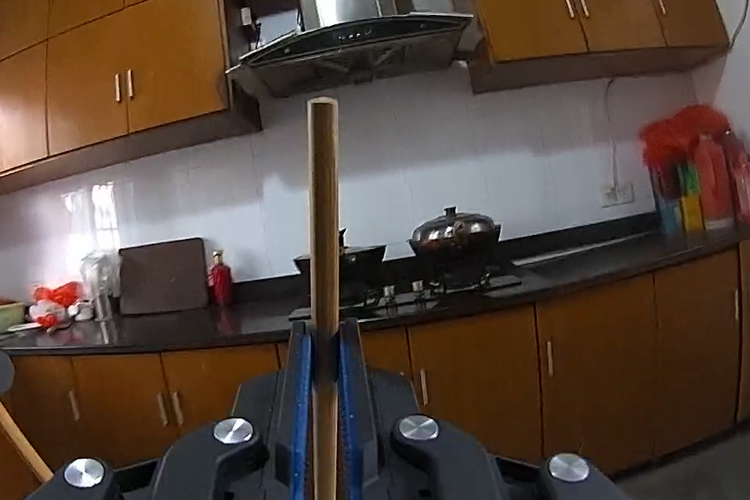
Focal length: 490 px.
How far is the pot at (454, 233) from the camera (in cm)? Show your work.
Physical size ~ 28.1 cm
Edges: (413, 232), (500, 232)
Size in pixels = 500 - 413 = 87 px
Depth = focal length * physical size / size in pixels = 490 * 28.1 / 87 = 158.3 cm
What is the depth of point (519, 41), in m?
1.457
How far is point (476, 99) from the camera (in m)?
1.823
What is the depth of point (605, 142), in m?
1.738
